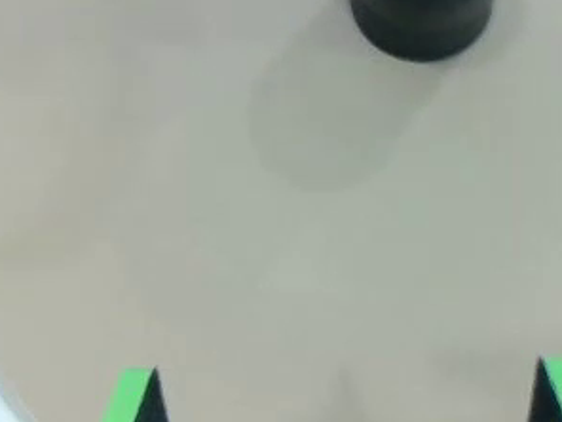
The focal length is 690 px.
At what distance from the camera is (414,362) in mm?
359

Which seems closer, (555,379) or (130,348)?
(555,379)

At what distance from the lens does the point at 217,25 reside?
395mm

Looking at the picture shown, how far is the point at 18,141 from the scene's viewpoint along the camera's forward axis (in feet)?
1.333

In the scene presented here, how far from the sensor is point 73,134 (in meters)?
0.401

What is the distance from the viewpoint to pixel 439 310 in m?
0.360

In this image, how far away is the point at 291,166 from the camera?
1.246ft

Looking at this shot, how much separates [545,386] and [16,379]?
348 mm

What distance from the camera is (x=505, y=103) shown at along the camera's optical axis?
366 mm

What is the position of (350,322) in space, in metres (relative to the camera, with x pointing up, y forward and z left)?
(-0.060, 0.367, -0.037)

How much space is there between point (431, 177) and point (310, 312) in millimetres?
98

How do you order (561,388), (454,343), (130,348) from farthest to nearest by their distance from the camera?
(130,348) → (454,343) → (561,388)

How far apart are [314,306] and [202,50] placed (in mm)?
160

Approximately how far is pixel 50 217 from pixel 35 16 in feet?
0.428

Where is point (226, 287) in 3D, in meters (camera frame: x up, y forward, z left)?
(-0.042, 0.378, 0.030)

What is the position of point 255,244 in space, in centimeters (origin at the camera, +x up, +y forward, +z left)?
(-1.8, 37.8, 1.4)

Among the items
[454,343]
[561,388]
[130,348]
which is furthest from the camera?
[130,348]

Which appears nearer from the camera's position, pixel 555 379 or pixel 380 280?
pixel 555 379

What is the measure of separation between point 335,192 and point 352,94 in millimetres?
56

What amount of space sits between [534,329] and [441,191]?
9.1 centimetres

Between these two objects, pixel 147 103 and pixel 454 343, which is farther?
pixel 147 103

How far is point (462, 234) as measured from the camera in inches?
14.27

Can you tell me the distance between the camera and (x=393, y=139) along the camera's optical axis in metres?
0.373
